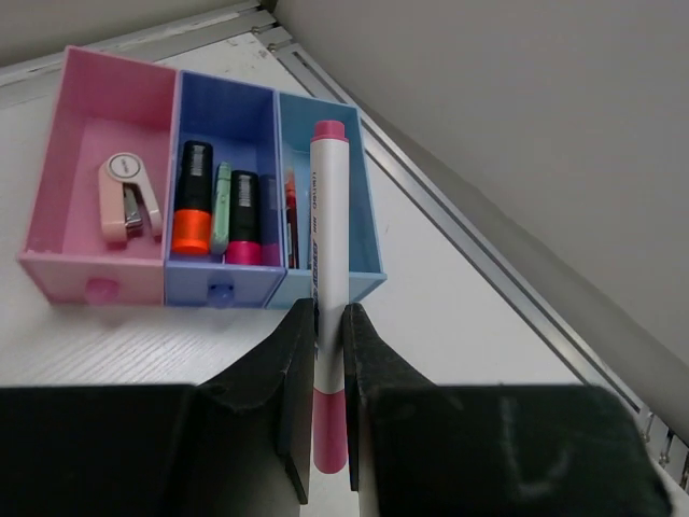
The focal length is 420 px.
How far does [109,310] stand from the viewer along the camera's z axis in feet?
0.971

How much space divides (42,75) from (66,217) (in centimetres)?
15.4

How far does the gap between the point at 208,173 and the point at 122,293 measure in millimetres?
123

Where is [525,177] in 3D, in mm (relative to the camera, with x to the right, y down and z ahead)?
(189, -93, 445)

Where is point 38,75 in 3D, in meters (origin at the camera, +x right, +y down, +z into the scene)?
(-0.268, -0.163, 0.361)

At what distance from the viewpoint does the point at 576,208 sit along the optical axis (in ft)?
1.405

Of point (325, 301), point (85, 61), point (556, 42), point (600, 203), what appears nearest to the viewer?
point (325, 301)

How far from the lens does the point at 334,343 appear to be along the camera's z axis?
13.9cm

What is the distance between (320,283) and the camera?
13.9 centimetres

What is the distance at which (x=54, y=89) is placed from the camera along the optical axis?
35.9 centimetres

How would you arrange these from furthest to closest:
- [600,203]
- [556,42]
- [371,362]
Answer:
[600,203]
[556,42]
[371,362]

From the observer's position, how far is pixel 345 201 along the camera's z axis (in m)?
0.139

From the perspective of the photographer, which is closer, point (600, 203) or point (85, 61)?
point (85, 61)

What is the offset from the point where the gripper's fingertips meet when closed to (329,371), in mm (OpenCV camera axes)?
(0, 19, -11)

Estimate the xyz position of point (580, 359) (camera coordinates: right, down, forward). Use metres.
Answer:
(0.253, 0.102, 0.453)

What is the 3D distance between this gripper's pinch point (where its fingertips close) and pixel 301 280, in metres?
0.142

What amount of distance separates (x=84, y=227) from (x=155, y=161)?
81 mm

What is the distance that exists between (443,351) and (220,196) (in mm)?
237

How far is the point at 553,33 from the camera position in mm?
358

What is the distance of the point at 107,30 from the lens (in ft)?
1.307

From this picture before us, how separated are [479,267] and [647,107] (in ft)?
0.660

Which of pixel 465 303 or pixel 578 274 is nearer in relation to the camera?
pixel 465 303

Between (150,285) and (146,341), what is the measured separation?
48mm

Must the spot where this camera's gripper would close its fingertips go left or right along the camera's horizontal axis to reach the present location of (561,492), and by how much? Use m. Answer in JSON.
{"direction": "right", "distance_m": 0.021}

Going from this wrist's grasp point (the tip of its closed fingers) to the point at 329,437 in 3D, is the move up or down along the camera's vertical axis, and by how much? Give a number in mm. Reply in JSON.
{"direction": "down", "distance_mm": 42}

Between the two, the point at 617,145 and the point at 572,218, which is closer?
the point at 617,145

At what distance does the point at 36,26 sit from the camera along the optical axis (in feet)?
1.148
